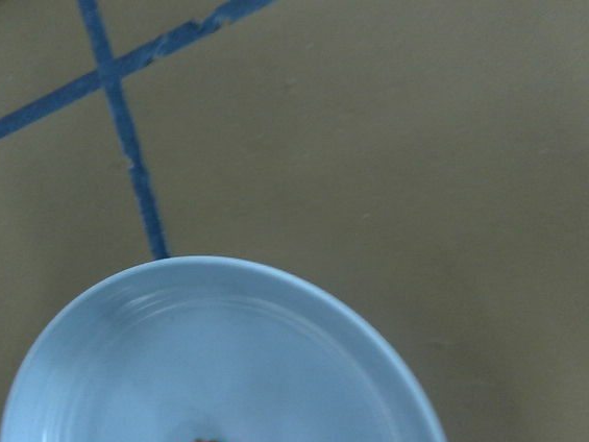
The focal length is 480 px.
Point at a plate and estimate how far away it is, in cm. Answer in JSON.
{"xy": [182, 349], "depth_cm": 22.1}
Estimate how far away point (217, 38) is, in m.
0.220
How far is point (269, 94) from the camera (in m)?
0.214
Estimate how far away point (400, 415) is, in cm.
18.8
